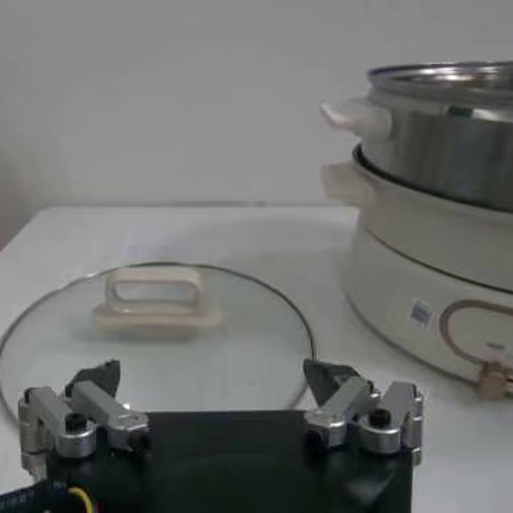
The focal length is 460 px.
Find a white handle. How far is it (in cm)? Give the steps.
Position in the image: (357, 116)
Edge pixels: (325, 118), (391, 118)
Span in pixels = 391 - 325 = 66 px
Actual span ~ 4.9 cm
Depth = focal length * actual span / span in pixels = 460 * 4.9 / 66 = 34.2 cm
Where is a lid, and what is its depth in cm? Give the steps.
Position in the image: (205, 333)
Edge pixels: (0, 343), (310, 333)
Span in pixels = sqrt((310 - 0)**2 + (343 - 333)**2) = 310 px
Actual span ~ 29.0 cm
Depth = focal length * actual span / span in pixels = 460 * 29.0 / 310 = 43.0 cm
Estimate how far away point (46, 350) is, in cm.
41.5
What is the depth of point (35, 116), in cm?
70.8
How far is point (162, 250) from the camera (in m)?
0.600
